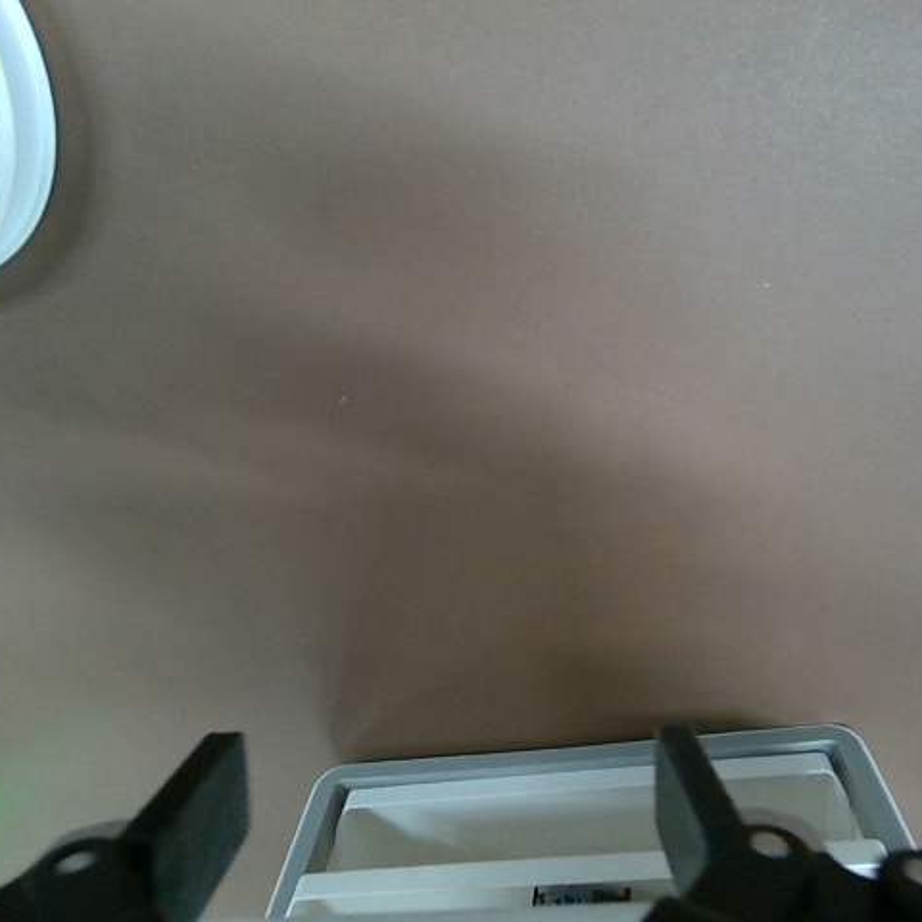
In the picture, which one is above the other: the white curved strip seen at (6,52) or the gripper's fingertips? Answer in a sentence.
In the picture, the white curved strip seen at (6,52) is above the gripper's fingertips.
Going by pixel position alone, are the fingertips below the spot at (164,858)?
No.
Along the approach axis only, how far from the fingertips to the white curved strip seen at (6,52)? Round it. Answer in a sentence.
Along the tool axis, the white curved strip seen at (6,52) sits beyond the tool tip by 11cm.
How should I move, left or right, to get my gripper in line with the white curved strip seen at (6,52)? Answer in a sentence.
In this image, the white curved strip seen at (6,52) sits on the gripper's left.
